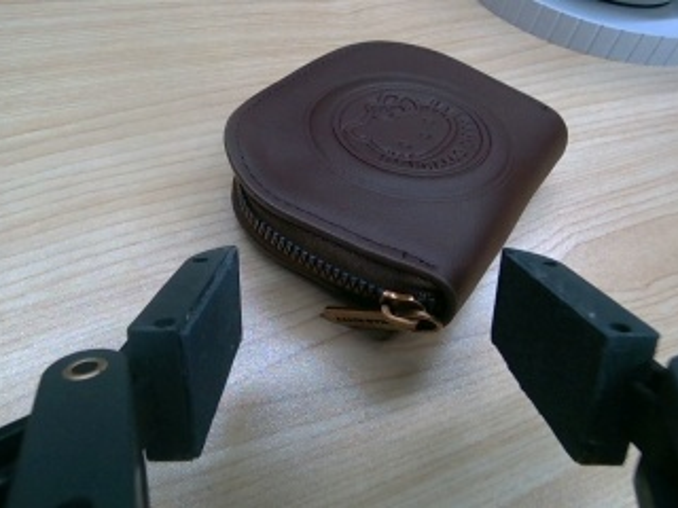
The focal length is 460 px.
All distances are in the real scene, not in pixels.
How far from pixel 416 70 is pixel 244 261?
0.295 feet

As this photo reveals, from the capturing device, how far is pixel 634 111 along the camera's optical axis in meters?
0.22

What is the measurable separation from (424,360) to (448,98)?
8.6cm

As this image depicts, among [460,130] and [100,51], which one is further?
[100,51]

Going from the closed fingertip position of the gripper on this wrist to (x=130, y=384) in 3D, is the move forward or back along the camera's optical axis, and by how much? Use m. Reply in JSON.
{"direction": "back", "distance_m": 0.052}

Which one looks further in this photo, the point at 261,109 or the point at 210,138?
the point at 210,138

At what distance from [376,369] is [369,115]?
2.99 inches

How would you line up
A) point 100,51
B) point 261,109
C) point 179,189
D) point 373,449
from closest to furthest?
point 373,449 < point 261,109 < point 179,189 < point 100,51

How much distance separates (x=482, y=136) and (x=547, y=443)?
89mm

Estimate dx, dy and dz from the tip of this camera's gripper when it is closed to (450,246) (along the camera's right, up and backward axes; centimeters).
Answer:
(2.1, 0.9, 0.0)

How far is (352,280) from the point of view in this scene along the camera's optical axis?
0.376ft

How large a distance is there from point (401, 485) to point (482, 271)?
5.6 cm

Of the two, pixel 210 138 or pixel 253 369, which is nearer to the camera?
pixel 253 369

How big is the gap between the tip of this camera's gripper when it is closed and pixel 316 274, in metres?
0.01

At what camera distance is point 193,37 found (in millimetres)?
213

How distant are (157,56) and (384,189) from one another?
14.0 cm

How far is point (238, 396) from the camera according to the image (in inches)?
4.63

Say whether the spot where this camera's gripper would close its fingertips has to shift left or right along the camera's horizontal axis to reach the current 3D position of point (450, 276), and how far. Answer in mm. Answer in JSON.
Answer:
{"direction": "right", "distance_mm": 20}

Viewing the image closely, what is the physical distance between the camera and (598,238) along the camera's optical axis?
0.543ft

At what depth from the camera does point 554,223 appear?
167mm

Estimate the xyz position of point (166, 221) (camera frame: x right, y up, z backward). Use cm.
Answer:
(-5.6, 1.1, -14.8)

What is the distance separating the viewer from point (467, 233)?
118 mm

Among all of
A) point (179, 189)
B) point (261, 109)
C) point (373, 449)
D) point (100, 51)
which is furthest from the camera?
point (100, 51)

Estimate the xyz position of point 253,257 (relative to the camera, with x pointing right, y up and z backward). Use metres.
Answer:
(-0.027, -0.001, -0.143)

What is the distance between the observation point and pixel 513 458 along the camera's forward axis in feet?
0.38

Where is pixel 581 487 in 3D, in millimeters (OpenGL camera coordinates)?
(60, -58, -115)

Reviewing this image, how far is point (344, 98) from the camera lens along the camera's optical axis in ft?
0.48
